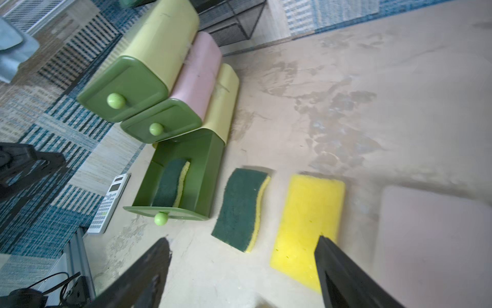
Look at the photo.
The dark green sponge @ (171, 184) must be brought in line with the gripper. Does it move left or right in the image?
right
Seen in this image, does the gripper lie left or right of the drawer @ (170, 119)?
right
Tell me if the drawer @ (170, 119) is up or down from the dark green sponge in this photo.
up
